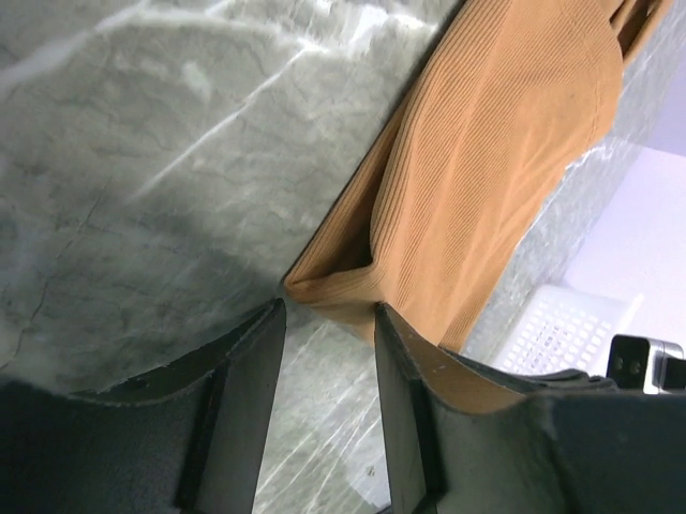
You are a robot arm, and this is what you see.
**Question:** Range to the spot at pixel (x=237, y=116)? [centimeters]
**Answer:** About 10.3 cm.

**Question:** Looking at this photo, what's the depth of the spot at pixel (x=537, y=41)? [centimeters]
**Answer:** About 16.8 cm.

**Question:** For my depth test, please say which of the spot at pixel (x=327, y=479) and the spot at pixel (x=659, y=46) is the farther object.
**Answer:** The spot at pixel (x=659, y=46).

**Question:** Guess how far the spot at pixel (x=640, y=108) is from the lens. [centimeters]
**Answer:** About 52.3 cm.

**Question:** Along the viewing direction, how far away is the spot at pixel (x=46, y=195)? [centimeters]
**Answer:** About 8.0 cm.

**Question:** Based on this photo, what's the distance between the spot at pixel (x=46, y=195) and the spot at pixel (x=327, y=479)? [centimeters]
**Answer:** About 26.2 cm.

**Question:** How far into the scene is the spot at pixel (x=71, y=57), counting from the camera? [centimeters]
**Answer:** About 7.3 cm.

